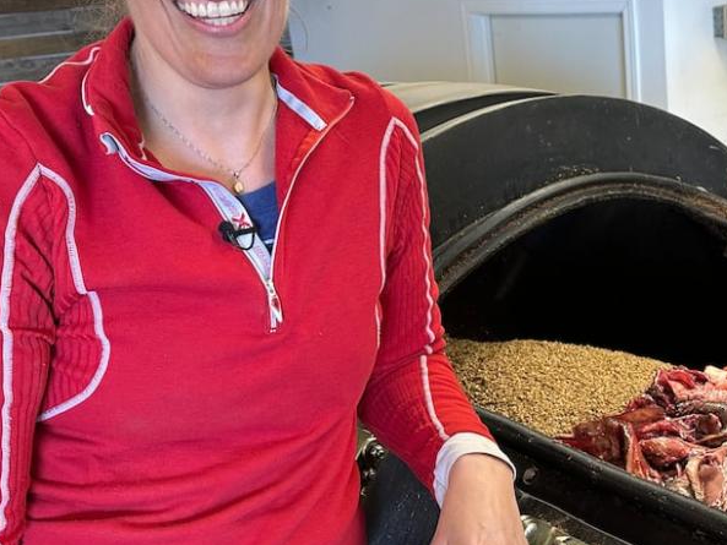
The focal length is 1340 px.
The true width of the necklace is 104 mm.
